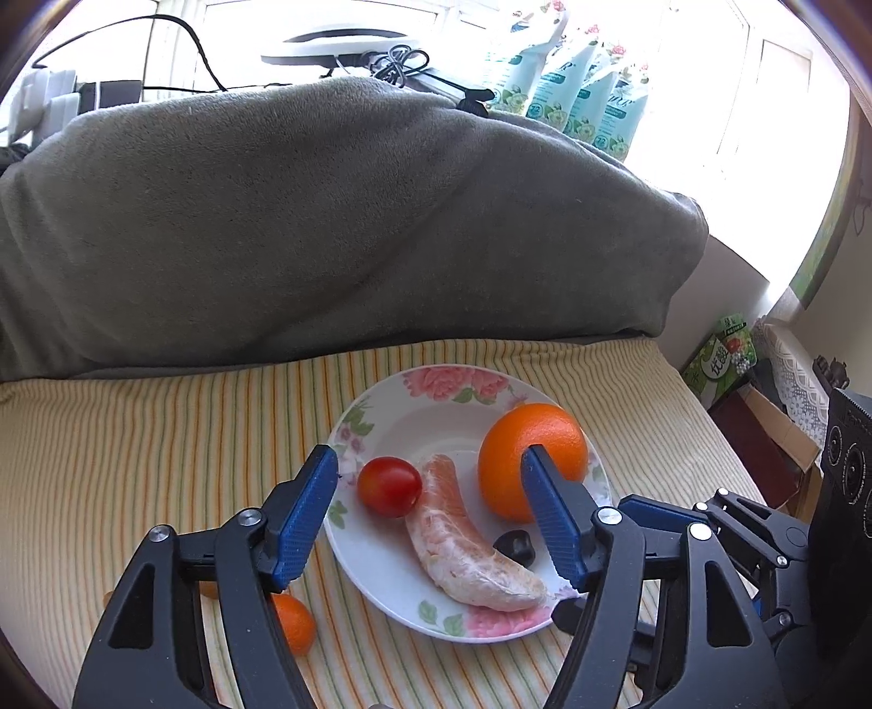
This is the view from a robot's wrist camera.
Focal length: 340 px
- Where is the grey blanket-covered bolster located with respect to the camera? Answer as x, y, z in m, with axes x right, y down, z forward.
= (-0.054, -0.081, 0.167)
